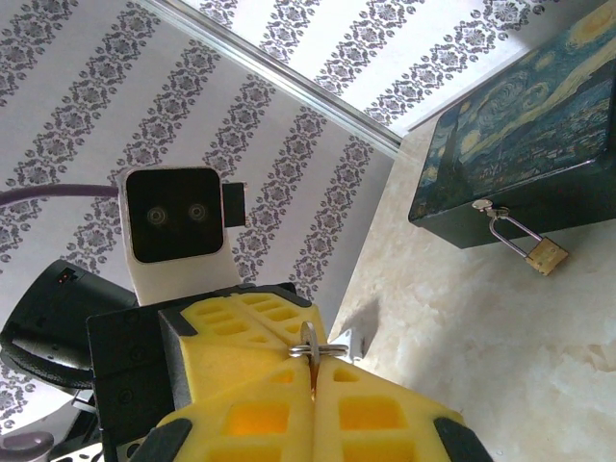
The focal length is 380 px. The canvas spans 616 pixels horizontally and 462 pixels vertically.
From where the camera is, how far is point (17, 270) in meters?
0.62

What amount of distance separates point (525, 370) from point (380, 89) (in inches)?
24.45

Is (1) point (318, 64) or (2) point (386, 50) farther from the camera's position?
(1) point (318, 64)

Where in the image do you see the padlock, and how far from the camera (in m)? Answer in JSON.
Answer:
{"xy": [544, 252], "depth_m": 0.357}

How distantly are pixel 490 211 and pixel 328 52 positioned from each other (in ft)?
1.71

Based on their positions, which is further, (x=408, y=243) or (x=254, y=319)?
(x=408, y=243)

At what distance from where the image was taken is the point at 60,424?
0.27 meters

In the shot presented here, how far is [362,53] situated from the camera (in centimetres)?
71.8

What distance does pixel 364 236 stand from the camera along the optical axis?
34.87 inches

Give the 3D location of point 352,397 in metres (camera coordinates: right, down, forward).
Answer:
(0.008, 0.032, 0.071)

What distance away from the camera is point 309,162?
0.87 m

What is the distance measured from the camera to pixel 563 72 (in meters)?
0.35

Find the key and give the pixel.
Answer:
(310, 349)

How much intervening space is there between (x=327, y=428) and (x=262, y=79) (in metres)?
0.89

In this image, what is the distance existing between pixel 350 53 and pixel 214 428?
77.4 centimetres

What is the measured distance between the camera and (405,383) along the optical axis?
0.48 m

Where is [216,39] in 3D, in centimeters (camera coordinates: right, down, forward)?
(-20.3, -41.3, 80.8)

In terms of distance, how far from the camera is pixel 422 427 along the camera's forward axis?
0.201ft

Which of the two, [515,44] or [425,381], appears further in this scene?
[515,44]
